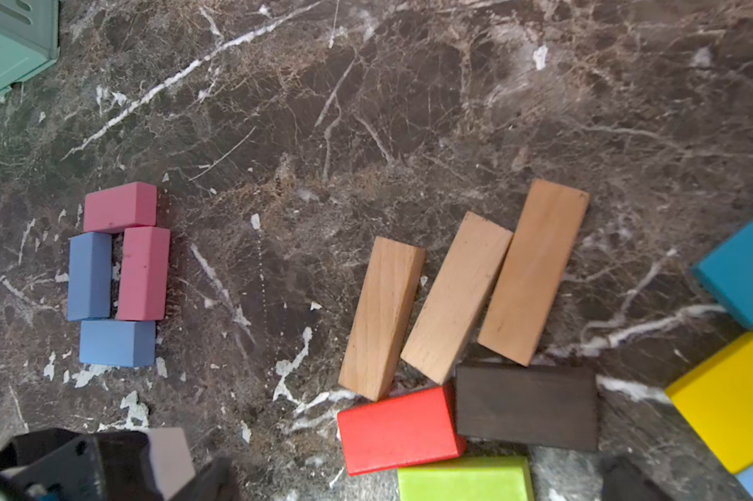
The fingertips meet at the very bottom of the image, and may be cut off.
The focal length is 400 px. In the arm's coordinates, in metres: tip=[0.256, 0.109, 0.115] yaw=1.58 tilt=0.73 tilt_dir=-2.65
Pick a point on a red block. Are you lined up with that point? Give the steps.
Red block: at (398, 432)
Where the gripper would land if lowered vertically: (498, 410)
Gap right in the picture ≈ -0.048 m
Gap up in the picture ≈ -0.013 m
Picture right, in the arm's axes = (cos(yaw), sin(yaw)) = (cos(1.58), sin(1.58)) = (-0.009, 1.000)
Picture up, in the arm's axes = (-sin(yaw), cos(yaw)) = (-1.000, -0.009)
Move = gap right · picture right + gap up · picture up = -0.048 · (-0.009, 1.000) + (-0.013) · (-1.000, -0.009) = (0.013, -0.048) m
Goal = tip + move = (0.256, 0.109) + (0.013, -0.048) = (0.269, 0.061) m
Length of the move = √(0.013² + (-0.048)²) = 0.050 m
Lined up (within 0.02 m)? 0.050 ≥ 0.02, so no
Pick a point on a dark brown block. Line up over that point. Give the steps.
Dark brown block: at (518, 404)
Where the gripper would land if lowered vertically: (498, 410)
Gap right in the picture ≈ 0.009 m
Gap up in the picture ≈ 0.003 m
Picture right, in the arm's axes = (cos(yaw), sin(yaw)) = (cos(1.58), sin(1.58)) = (-0.009, 1.000)
Picture up, in the arm's axes = (-sin(yaw), cos(yaw)) = (-1.000, -0.009)
Move = gap right · picture right + gap up · picture up = 0.009 · (-0.009, 1.000) + 0.003 · (-1.000, -0.009) = (-0.003, 0.009) m
Goal = tip + move = (0.256, 0.109) + (-0.003, 0.009) = (0.253, 0.118) m
Length of the move = √((-0.003)² + 0.009²) = 0.009 m
Lined up to begin with (within 0.02 m)? 0.009 < 0.02, so yes
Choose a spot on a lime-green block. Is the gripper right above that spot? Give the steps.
Lime-green block: at (466, 498)
Where the gripper would land if lowered vertically: (498, 410)
Gap right in the picture ≈ -0.015 m
Gap up in the picture ≈ -0.037 m
Picture right, in the arm's axes = (cos(yaw), sin(yaw)) = (cos(1.58), sin(1.58)) = (-0.009, 1.000)
Picture up, in the arm's axes = (-sin(yaw), cos(yaw)) = (-1.000, -0.009)
Move = gap right · picture right + gap up · picture up = -0.015 · (-0.009, 1.000) + (-0.037) · (-1.000, -0.009) = (0.037, -0.015) m
Goal = tip + move = (0.256, 0.109) + (0.037, -0.015) = (0.293, 0.094) m
Length of the move = √(0.037² + (-0.015)²) = 0.040 m
Lined up (within 0.02 m)? 0.040 ≥ 0.02, so no
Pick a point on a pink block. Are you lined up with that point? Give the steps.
Pink block: at (147, 240)
Where the gripper would land if lowered vertically: (498, 410)
Gap right in the picture ≈ -0.235 m
Gap up in the picture ≈ 0.087 m
Picture right, in the arm's axes = (cos(yaw), sin(yaw)) = (cos(1.58), sin(1.58)) = (-0.009, 1.000)
Picture up, in the arm's axes = (-sin(yaw), cos(yaw)) = (-1.000, -0.009)
Move = gap right · picture right + gap up · picture up = -0.235 · (-0.009, 1.000) + 0.087 · (-1.000, -0.009) = (-0.085, -0.236) m
Goal = tip + move = (0.256, 0.109) + (-0.085, -0.236) = (0.171, -0.127) m
Length of the move = √((-0.085)² + (-0.236)²) = 0.251 m
Lined up (within 0.02 m)? 0.251 ≥ 0.02, so no
